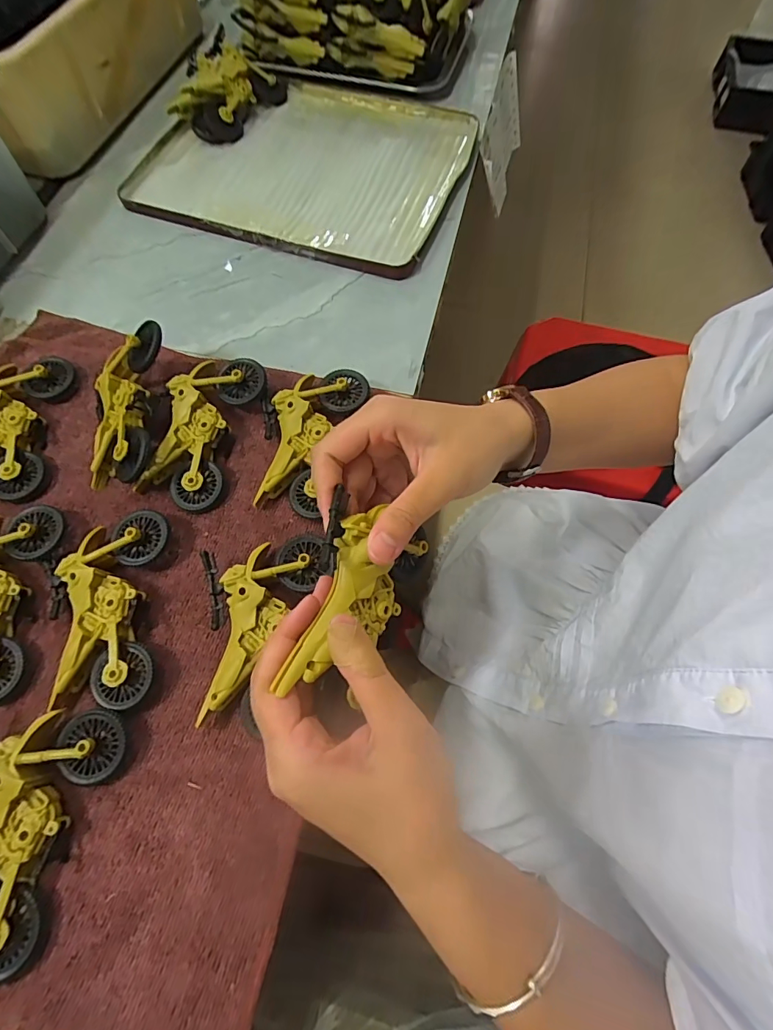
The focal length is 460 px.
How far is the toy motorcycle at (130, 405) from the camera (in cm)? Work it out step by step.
Opposite edges: (144, 322), (128, 483)
Real size ≈ 11.4 cm
Apparent size = sqrt((144 - 128)^2 + (483 - 322)^2) = 162 px
Depth = focal length * real size / apparent size = 460 * 11.4 / 162 = 32.4 cm
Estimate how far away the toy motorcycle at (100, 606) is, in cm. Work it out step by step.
Opposite edges: (104, 527), (104, 708)
Real size ≈ 10.9 cm
Apparent size = 708 - 527 = 181 px
Depth = focal length * real size / apparent size = 460 * 10.9 / 181 = 27.7 cm
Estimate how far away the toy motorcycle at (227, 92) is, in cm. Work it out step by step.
Opposite edges: (258, 67), (197, 136)
Real size ≈ 9.4 cm
Apparent size = sqrt((258 - 197)^2 + (136 - 67)^2) = 92 px
Depth = focal length * real size / apparent size = 460 * 9.4 / 92 = 47.0 cm
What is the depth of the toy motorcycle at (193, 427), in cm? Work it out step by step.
Opposite edges: (245, 359), (184, 511)
Real size ≈ 11.5 cm
Apparent size = sqrt((245 - 184)^2 + (511 - 359)^2) = 164 px
Depth = focal length * real size / apparent size = 460 * 11.5 / 164 = 32.3 cm
